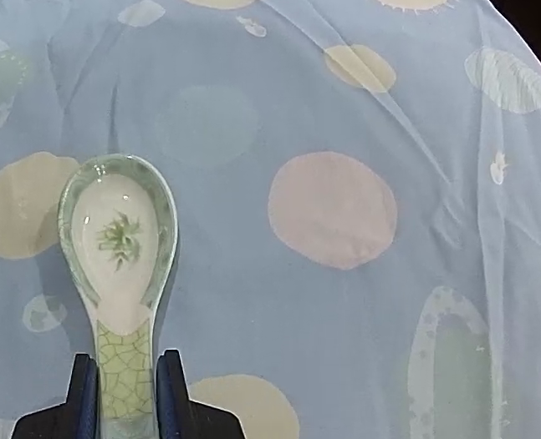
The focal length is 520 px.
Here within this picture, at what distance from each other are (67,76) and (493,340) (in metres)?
0.199

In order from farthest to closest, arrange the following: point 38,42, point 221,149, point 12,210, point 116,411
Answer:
point 38,42 → point 221,149 → point 12,210 → point 116,411

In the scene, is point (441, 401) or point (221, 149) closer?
point (441, 401)

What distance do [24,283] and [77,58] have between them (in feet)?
0.387

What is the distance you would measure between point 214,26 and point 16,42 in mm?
99

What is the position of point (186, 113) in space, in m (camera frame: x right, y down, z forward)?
(-0.032, -0.042, 0.200)

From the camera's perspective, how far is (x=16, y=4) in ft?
0.814

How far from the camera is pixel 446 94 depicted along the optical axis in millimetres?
224

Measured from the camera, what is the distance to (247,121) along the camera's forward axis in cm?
20.1

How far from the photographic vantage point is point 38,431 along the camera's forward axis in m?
0.075

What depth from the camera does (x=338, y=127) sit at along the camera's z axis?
20.4 centimetres

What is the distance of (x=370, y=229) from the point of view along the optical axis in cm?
17.6

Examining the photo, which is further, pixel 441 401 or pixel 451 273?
pixel 451 273

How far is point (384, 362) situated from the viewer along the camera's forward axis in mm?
148

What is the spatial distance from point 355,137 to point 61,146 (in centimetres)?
11.4

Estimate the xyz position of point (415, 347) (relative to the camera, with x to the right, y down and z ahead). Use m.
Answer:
(0.046, 0.038, 0.151)

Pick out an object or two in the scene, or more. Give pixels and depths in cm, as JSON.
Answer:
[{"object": "ceramic spoon", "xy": [119, 259], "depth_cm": 15.2}]

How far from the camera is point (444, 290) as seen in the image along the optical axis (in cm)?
16.4
